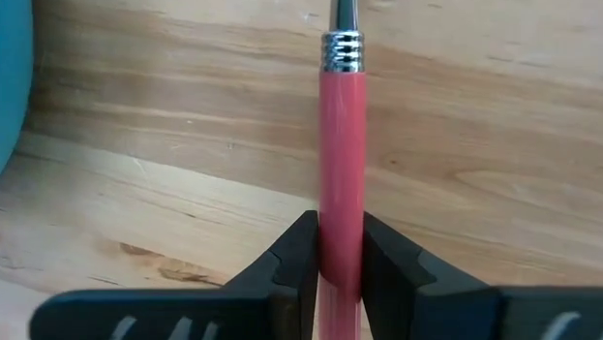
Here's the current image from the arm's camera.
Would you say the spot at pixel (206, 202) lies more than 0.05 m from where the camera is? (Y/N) Y
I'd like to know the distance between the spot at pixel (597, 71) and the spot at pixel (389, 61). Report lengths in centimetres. 5.3 cm
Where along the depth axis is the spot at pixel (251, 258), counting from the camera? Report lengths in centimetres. 13.0 cm
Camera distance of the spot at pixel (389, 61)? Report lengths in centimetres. 9.2 cm
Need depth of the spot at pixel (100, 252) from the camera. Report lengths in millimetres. 152 mm
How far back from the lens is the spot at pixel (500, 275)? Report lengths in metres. 0.106 m
